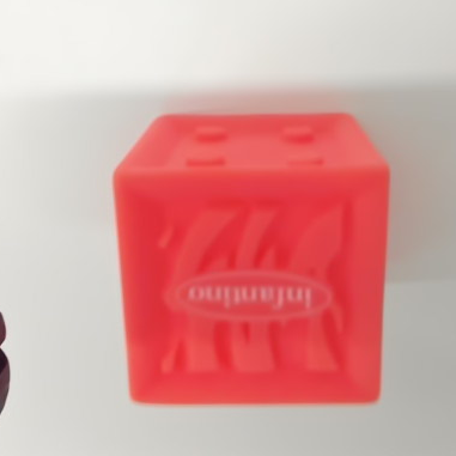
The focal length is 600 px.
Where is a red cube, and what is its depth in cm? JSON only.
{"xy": [251, 216], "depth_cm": 12.0}
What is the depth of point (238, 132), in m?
0.149
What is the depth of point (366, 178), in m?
0.117
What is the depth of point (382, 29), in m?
0.158
